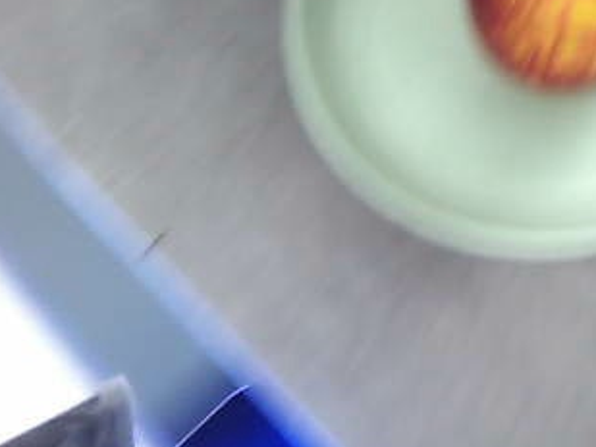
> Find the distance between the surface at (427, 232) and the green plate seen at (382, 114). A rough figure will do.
5 centimeters
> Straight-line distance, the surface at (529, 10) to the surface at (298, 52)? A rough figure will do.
11 centimeters
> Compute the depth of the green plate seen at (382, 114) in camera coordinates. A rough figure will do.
35 centimeters
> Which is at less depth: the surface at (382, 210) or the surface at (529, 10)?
the surface at (529, 10)
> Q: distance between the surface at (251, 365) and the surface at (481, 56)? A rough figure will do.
15 centimeters
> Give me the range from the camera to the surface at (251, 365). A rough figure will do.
34 centimeters
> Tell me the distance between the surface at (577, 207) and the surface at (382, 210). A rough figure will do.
8 centimeters
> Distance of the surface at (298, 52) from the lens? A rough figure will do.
35 centimeters
